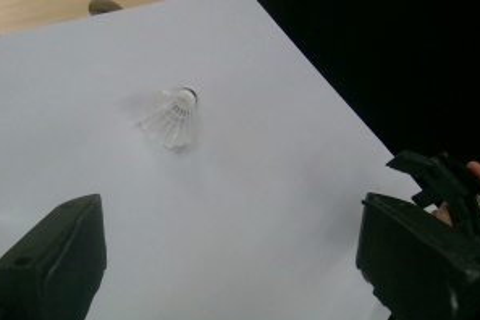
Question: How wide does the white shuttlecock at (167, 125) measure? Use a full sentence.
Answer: Side to side, the width of the white shuttlecock at (167, 125) is about 52 mm.

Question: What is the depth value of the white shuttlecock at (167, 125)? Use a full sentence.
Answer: The white shuttlecock at (167, 125) appears at a camera distance of 395 mm.

